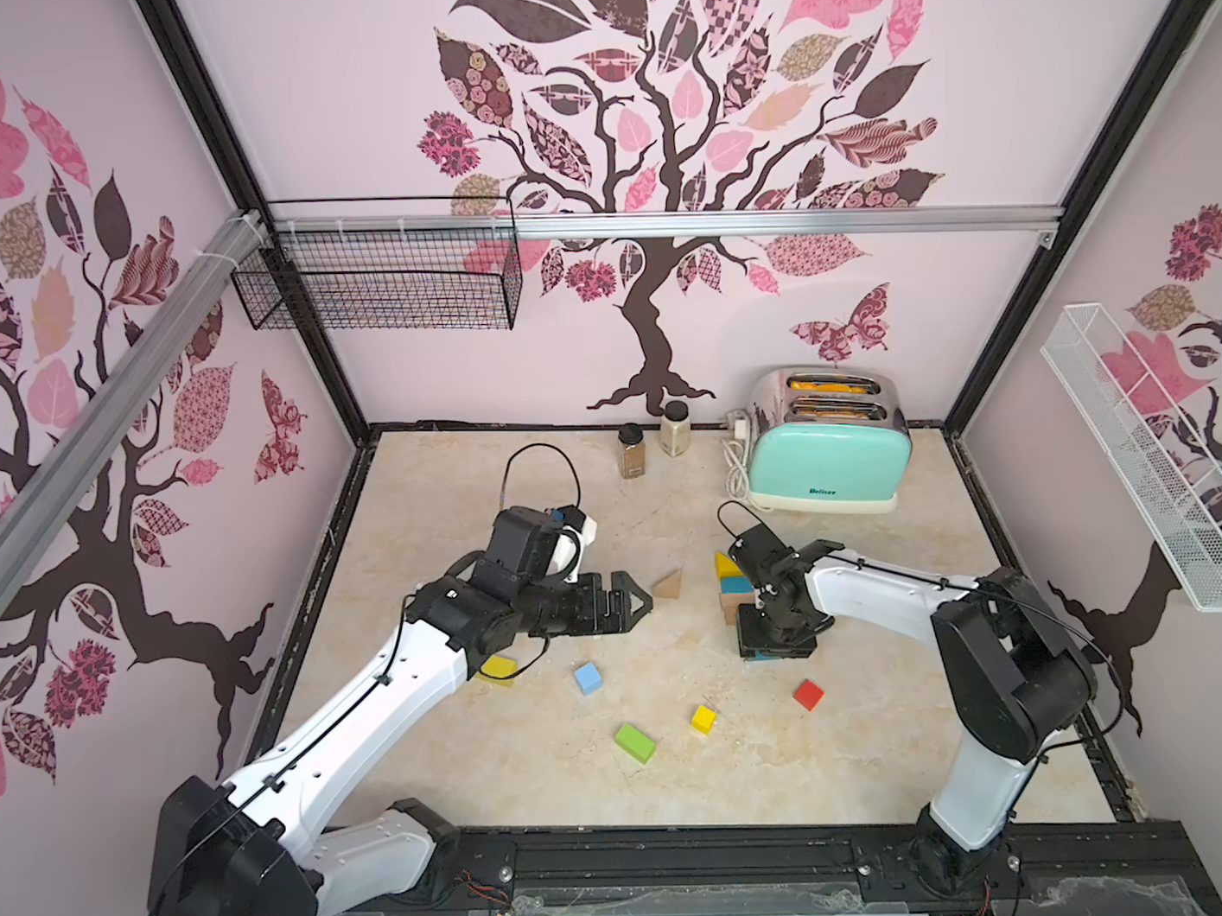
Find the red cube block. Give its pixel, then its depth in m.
(807, 693), 0.892 m
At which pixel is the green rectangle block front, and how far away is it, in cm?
(634, 740), 84.6 cm
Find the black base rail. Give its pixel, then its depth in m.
(1085, 900), 0.734 m
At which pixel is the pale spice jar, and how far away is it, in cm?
(675, 428), 113.6 cm
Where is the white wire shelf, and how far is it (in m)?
(1186, 509), 0.770 m
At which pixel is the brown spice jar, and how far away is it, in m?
(633, 455), 1.128 m
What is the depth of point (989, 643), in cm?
49.4
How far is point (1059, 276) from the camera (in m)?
0.990
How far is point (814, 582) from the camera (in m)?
0.670
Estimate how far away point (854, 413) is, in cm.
102.1
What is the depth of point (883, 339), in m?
1.144
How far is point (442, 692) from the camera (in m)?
0.522
